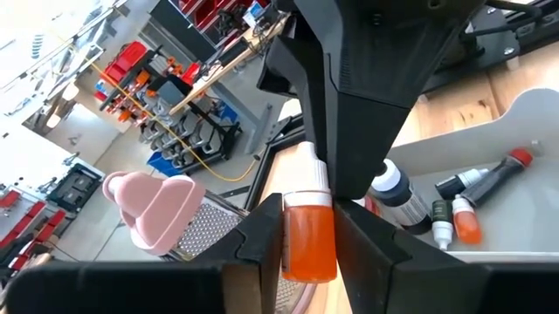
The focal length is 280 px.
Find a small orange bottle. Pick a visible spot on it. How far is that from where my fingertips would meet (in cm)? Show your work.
Where the fingertips would meet: pixel (308, 208), depth ≈ 11.0 cm
Small orange bottle: pixel (309, 239), depth ≈ 9.2 cm
Ahead = object depth − fingertip depth = 9.2 − 11.0 = -1.8 cm
Right of the fingertips ≈ -0.1 cm
Down from the fingertips ≈ 0.7 cm
Total distance = √(ahead² + right² + down²) = √((-1.8)² + (-0.1)² + 0.7²) = 1.9 cm
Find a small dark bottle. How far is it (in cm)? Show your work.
Position in the image: (476, 193)
Edge pixels: (468, 201), (528, 151)
Apparent size = √((528 − 468)² + (201 − 151)²) = 78 px
Actual size ≈ 6.8 cm
Distance from the camera = focal length × actual size ÷ apparent size = 280 × 6.8 ÷ 78 = 24.4 cm
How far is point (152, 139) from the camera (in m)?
3.159
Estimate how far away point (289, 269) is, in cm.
9.2
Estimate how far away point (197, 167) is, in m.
3.306
